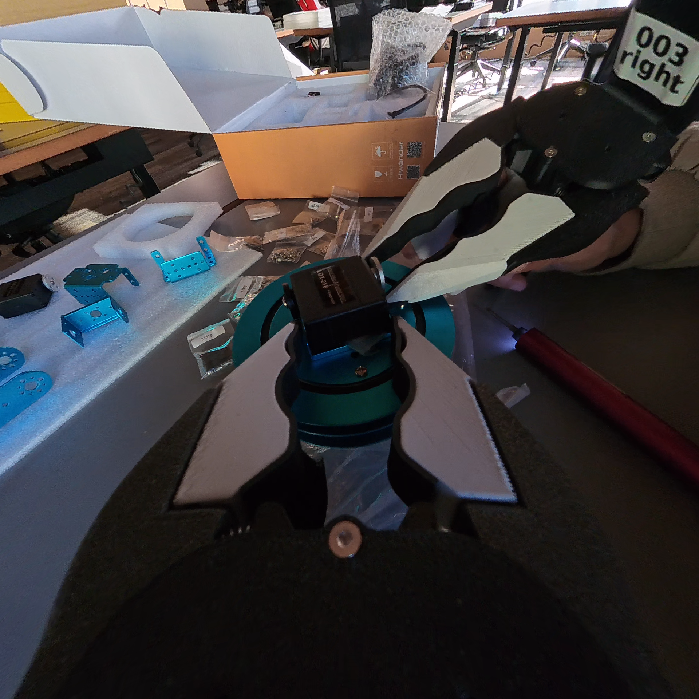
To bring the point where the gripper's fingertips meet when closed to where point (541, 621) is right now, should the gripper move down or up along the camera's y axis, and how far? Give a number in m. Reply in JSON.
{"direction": "down", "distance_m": 0.054}

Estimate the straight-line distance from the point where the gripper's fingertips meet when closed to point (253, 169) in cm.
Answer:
37.3

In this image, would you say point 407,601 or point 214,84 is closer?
point 407,601

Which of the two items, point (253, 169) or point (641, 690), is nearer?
point (641, 690)

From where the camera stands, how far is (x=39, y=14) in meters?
0.723

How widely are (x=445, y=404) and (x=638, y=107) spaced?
189 millimetres

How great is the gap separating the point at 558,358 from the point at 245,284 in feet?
0.939

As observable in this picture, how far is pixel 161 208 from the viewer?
41.6cm

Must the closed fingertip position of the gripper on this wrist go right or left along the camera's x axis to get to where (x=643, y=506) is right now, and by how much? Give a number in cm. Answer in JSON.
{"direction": "right", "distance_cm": 15.8}

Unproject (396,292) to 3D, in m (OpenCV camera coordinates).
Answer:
(0.024, -0.030, 0.153)

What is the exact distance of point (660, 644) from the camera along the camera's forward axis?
4.96 inches

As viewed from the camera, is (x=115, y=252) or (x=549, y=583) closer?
(x=549, y=583)

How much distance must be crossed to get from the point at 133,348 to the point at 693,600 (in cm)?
39.3

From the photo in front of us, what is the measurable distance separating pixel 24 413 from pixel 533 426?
0.376 m

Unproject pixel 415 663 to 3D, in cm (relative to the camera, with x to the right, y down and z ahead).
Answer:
(0.9, 4.2, 3.9)

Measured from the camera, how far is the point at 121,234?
0.373 m

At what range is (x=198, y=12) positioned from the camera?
53.6 centimetres

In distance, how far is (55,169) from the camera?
92.3 cm

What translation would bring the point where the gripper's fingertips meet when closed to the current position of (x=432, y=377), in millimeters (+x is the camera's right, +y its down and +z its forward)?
(27, 24, -57)

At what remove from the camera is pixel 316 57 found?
10.220ft

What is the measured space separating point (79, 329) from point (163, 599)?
0.335 metres

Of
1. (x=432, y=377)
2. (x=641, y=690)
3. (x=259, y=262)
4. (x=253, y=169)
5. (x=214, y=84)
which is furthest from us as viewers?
(x=214, y=84)

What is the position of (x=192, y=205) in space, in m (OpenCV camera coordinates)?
(-0.219, -0.200, 0.408)

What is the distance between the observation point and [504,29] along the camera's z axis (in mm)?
2922

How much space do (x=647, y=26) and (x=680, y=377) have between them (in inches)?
7.89

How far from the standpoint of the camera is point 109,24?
1.686ft

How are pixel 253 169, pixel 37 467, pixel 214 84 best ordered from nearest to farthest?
pixel 37 467
pixel 253 169
pixel 214 84
